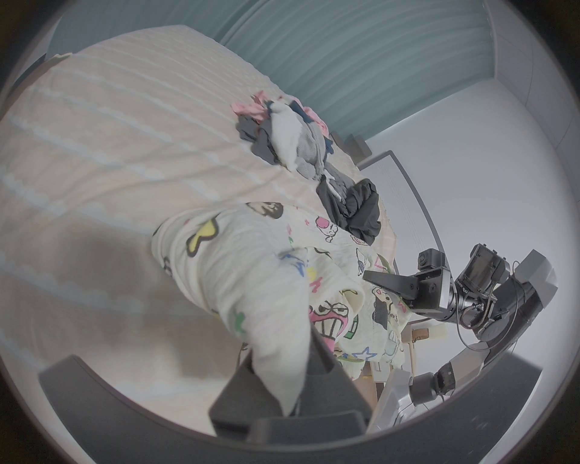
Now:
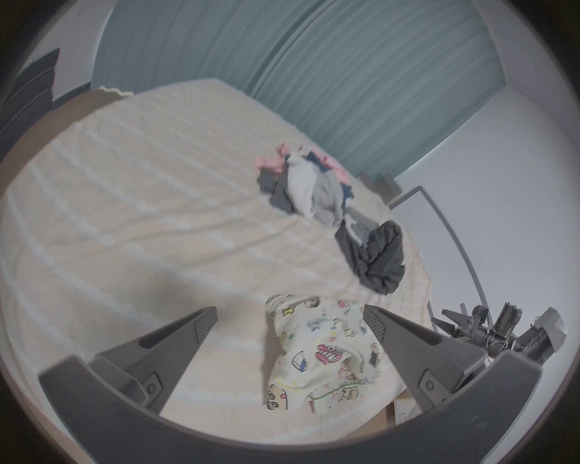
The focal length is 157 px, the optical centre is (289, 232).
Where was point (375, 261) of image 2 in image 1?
[354, 216]
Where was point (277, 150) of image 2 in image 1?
[253, 98]
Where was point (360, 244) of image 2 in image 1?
[339, 199]
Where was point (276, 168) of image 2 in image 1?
[256, 114]
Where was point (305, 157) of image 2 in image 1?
[288, 105]
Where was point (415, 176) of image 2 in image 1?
[386, 141]
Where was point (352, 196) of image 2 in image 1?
[331, 151]
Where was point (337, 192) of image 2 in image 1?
[320, 145]
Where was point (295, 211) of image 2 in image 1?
[278, 162]
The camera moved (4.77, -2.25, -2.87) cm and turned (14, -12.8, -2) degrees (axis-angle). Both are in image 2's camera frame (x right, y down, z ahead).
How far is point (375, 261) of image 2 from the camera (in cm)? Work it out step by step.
Same point in image 1: (354, 216)
Lens distortion: too large to triangulate
Depth by eye: about 48.5 cm
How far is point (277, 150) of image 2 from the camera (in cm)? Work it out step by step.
Same point in image 1: (253, 98)
Lens distortion: too large to triangulate
Depth by eye: about 58.2 cm
